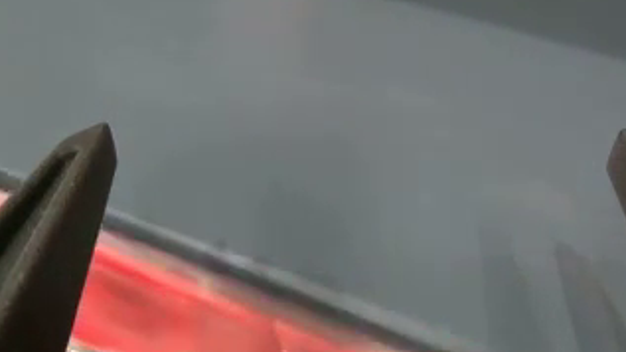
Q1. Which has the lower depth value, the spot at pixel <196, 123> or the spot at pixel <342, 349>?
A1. The spot at pixel <342, 349>.

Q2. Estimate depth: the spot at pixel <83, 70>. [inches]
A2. ~8.7 inches.

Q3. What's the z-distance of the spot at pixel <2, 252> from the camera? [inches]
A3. ~3.5 inches.

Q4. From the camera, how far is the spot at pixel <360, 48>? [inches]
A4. ~8.8 inches.

